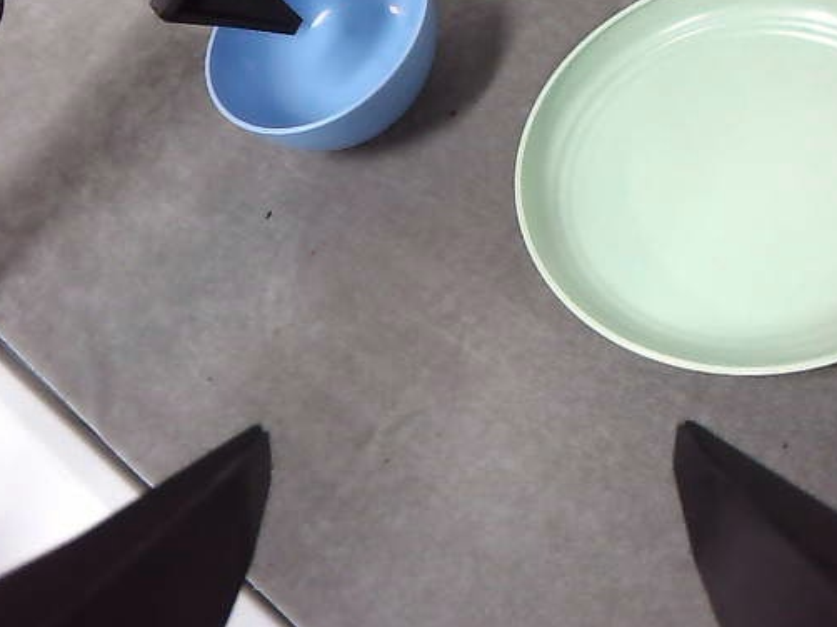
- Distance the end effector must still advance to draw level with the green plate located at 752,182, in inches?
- 8.9 inches.
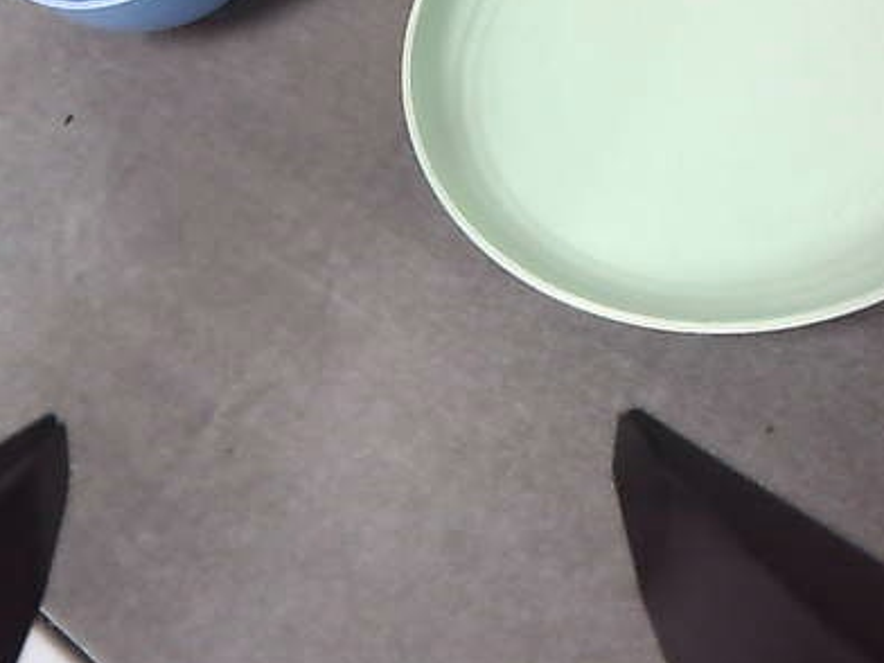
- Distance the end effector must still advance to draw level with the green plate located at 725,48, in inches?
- 9.2 inches.
